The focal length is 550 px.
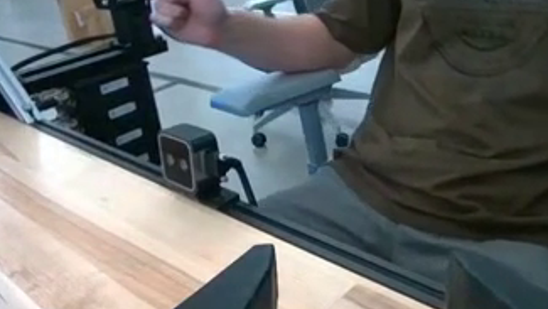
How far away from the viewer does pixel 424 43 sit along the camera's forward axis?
1.798 feet

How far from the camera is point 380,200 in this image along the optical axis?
1.952ft

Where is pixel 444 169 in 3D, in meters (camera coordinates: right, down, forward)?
(0.173, 0.015, 0.542)

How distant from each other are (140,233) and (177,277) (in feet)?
0.234

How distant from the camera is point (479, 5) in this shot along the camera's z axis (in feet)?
1.636

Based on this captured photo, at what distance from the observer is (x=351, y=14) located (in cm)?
65.5

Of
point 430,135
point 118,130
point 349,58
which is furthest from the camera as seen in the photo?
point 118,130

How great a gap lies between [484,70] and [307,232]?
0.806 ft

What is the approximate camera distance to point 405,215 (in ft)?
1.875

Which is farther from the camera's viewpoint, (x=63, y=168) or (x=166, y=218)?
(x=63, y=168)

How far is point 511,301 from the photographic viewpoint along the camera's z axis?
0.076m

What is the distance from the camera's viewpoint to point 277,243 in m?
0.389

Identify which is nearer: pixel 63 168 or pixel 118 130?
pixel 63 168

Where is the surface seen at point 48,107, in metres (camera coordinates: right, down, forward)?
(-0.326, -0.068, 0.816)

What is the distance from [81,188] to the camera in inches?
20.32

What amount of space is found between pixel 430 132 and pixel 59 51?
0.627 meters

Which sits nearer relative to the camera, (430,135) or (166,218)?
(166,218)

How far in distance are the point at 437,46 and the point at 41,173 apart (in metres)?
0.414

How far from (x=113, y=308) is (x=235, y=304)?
0.306m

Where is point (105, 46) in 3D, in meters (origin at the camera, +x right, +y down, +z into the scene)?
(-0.271, -0.174, 0.910)

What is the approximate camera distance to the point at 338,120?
8.694ft

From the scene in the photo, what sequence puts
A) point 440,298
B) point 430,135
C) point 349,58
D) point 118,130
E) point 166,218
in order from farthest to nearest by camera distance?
point 118,130
point 349,58
point 430,135
point 166,218
point 440,298

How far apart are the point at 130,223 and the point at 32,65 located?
1.662 ft
